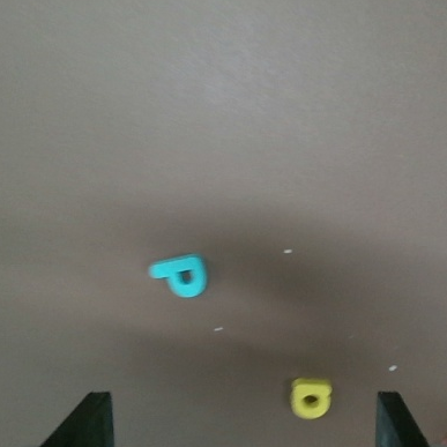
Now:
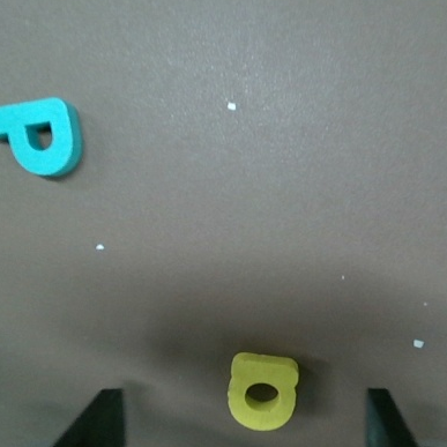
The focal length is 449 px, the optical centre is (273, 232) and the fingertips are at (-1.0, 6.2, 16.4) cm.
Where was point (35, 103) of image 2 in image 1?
[182, 260]
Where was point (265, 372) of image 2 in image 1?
[312, 389]
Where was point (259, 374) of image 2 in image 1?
[309, 390]
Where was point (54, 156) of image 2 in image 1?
[193, 288]
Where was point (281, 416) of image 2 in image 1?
[321, 410]
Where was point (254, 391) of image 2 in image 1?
[306, 399]
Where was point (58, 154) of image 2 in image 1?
[194, 286]
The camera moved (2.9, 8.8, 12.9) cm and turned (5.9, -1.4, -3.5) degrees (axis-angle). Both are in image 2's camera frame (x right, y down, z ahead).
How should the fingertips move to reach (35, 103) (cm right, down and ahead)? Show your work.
In image 1: (182, 260)
Lens distortion: small
With the camera's turn undone = (182, 260) rotated by (-5.9, 1.4, 3.5) degrees = (189, 301)
Shift in y = 301 - 103 = 198 px
Pixels from centre = 301 - 232 = 69 px
Depth = (focal length * move down - pixels from centre * move ahead) / shift = (449 * 8.8 - 69 * 12.9) / 198 = (3951.2 - 890.1) / 198 = 3061.1 / 198 = 15.5 cm
Right of the camera = (x - centre x) * depth / focal length = (35 - 273) * 15.5 / 449 = -8.2 cm
Down from the camera = (y - centre y) * depth / focal length = (103 - 232) * 15.5 / 449 = -4.5 cm
From the fingertips = (right, down, depth) - fingertips = (-8.2, -4.5, 15.5) - (-1.0, 6.2, 16.4) = (-7.2, -10.7, -0.9) cm
Between the fingers? no
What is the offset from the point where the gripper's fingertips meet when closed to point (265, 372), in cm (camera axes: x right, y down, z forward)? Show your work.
In image 1: (312, 389)
Lens distortion: small
With the camera's turn undone = (312, 389) rotated by (-5.9, 1.4, 3.5) degrees = (313, 446)
Shift in y = 446 - 372 = 74 px
Pixels from centre = 446 - 232 = 214 px
Depth = (focal length * move down - pixels from centre * move ahead) / shift = (449 * 8.8 - 214 * 12.9) / 74 = (3951.2 - 2760.6) / 74 = 1190.6 / 74 = 16.1 cm
Right of the camera = (x - centre x) * depth / focal length = (265 - 273) * 16.1 / 449 = -0.3 cm
Down from the camera = (y - centre y) * depth / focal length = (372 - 232) * 16.1 / 449 = 5.0 cm
From the fingertips = (right, down, depth) - fingertips = (-0.3, 5.0, 16.1) - (-1.0, 6.2, 16.4) = (0.7, -1.2, -0.3) cm
Between the fingers? maybe
